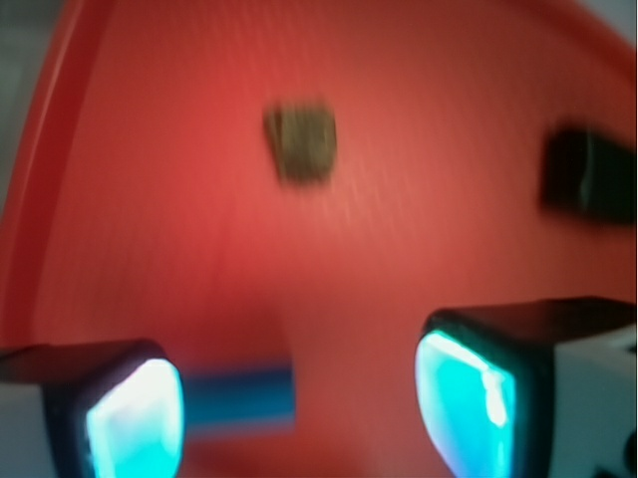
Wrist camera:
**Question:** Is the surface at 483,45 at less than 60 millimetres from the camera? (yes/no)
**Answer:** no

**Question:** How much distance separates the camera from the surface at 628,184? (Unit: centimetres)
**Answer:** 14.6 centimetres

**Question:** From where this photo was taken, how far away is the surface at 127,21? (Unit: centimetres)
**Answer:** 15.9 centimetres

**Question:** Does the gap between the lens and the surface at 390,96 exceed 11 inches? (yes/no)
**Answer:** no

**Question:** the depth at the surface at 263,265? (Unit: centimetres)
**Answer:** 16.6 centimetres

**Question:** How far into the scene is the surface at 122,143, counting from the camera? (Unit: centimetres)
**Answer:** 16.2 centimetres

